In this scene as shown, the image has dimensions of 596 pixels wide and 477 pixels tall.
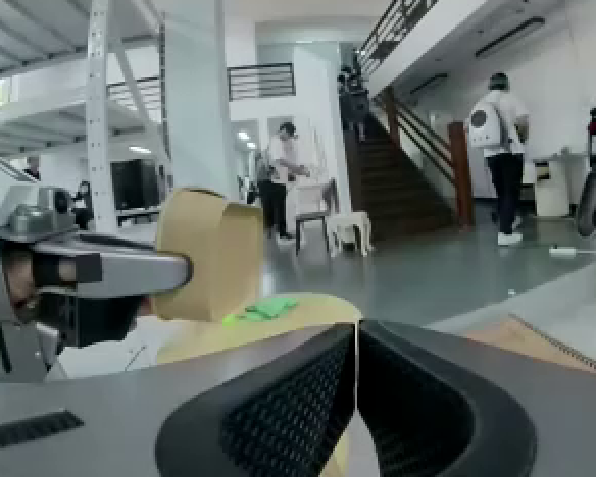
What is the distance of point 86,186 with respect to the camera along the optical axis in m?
3.65

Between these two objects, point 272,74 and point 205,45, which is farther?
point 272,74

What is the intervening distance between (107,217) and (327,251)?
2.79 meters

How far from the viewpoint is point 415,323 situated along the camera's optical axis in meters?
1.64

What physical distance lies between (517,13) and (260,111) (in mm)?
4935

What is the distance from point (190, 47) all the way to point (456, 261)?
2357 millimetres

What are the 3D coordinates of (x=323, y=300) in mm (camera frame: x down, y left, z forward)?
(224, -87, 1129)

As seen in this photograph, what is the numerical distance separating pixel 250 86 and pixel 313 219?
13.778 ft

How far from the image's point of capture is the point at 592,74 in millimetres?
1995

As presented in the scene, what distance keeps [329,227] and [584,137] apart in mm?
3083

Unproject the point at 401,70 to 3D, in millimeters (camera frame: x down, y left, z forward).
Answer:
(-2568, -1527, 4066)

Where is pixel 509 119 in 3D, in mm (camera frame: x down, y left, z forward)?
(-1062, -1963, 2292)

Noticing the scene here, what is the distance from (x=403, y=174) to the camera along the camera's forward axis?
13.686ft

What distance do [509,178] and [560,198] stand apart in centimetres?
104.9

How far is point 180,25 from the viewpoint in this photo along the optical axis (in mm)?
1100

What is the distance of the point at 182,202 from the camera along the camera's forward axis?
9.75 inches

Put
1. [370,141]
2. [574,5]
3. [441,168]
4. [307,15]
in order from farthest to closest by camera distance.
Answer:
[307,15]
[370,141]
[441,168]
[574,5]

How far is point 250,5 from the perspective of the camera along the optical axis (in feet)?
18.05

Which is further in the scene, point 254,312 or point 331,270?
point 331,270

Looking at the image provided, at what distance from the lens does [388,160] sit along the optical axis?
440.0 centimetres

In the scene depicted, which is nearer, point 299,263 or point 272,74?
point 299,263

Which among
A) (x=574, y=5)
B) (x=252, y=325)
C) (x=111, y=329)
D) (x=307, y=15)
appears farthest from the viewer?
(x=307, y=15)

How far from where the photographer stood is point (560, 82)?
7.982ft
